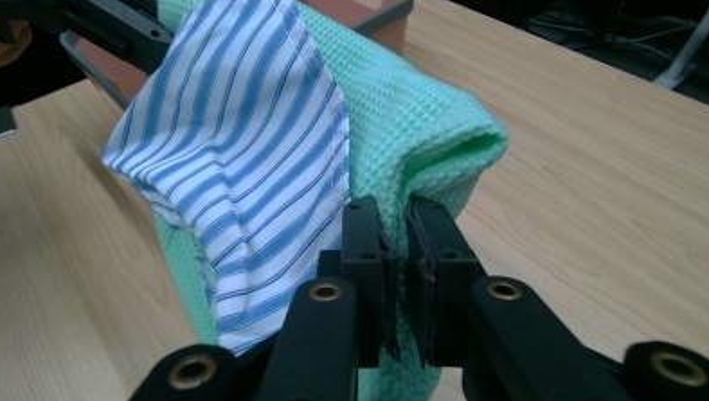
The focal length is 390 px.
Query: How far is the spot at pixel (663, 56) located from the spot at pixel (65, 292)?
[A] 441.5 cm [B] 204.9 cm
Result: B
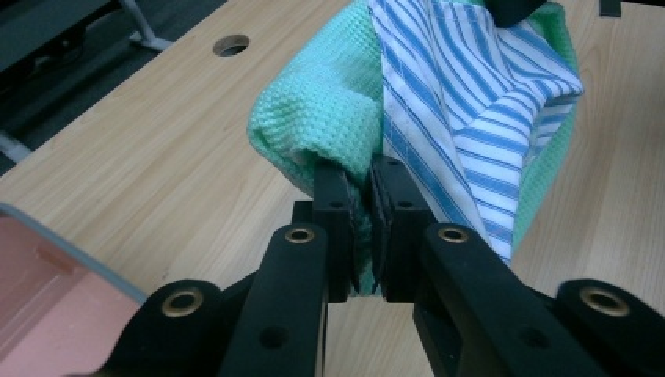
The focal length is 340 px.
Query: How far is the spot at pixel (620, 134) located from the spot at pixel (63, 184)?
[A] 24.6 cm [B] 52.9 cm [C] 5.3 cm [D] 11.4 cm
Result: B
